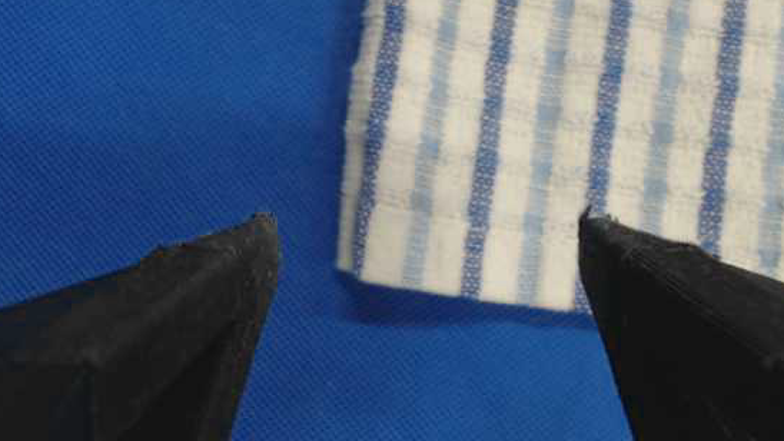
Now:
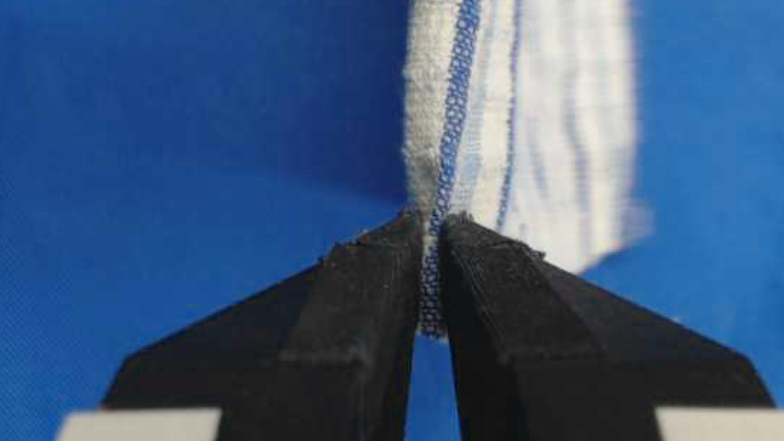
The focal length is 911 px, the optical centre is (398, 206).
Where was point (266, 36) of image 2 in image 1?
[187, 31]
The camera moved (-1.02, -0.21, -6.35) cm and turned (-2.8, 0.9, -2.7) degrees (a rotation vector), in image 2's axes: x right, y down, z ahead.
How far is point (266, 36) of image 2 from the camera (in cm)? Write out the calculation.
Same point in image 1: (187, 31)
Lens distortion: small
Without the rotation = (187, 31) rotated by (2.8, -0.9, 2.7) degrees = (179, -27)
Shift in x = 179 − 266 = -87 px
Pixels from centre = 179 − 398 = -219 px
Depth = (focal length × move right − pixels from centre × move ahead) ÷ shift = (911 × (-1.02) − (-219) × (-6.35)) ÷ (-87) = (-929.22 − 1390.65) ÷ (-87) = -2319.87 ÷ (-87) = 26.7 cm
